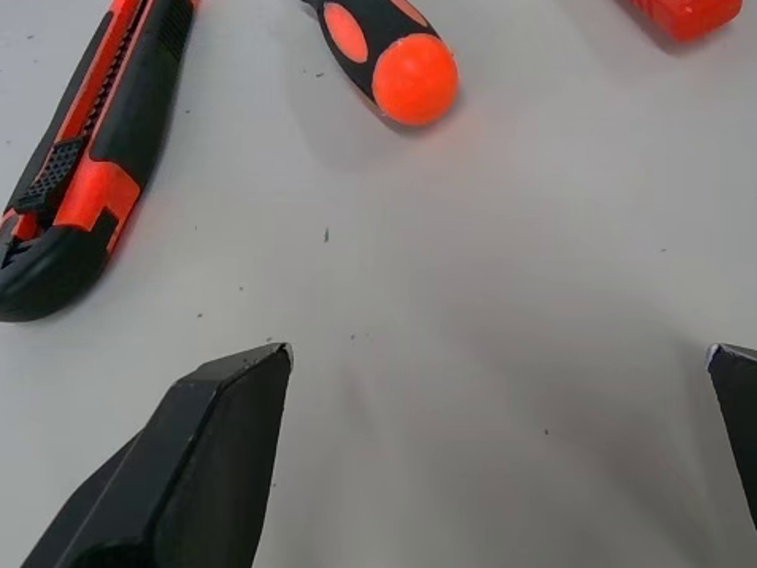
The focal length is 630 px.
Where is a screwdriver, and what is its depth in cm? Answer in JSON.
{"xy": [381, 40], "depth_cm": 14.2}
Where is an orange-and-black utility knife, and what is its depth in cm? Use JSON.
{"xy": [89, 170], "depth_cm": 15.8}
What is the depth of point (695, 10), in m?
0.133
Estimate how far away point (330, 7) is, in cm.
15.7
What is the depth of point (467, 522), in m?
0.104
